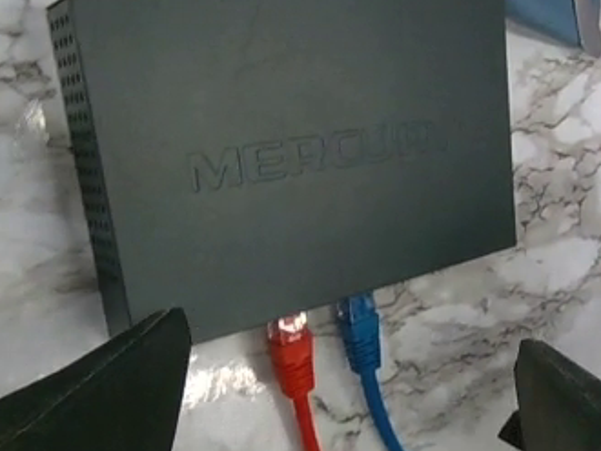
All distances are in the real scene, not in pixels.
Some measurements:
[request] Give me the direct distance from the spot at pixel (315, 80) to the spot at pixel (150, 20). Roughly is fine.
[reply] 2 in
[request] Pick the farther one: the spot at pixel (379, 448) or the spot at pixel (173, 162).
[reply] the spot at pixel (379, 448)
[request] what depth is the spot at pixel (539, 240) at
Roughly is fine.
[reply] 13 in
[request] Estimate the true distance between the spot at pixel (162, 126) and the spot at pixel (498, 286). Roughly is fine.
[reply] 7 in
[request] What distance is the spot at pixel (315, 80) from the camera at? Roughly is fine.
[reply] 9 in
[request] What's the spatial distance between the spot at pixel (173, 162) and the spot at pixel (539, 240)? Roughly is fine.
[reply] 8 in
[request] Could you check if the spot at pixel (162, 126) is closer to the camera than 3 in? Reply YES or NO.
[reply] NO
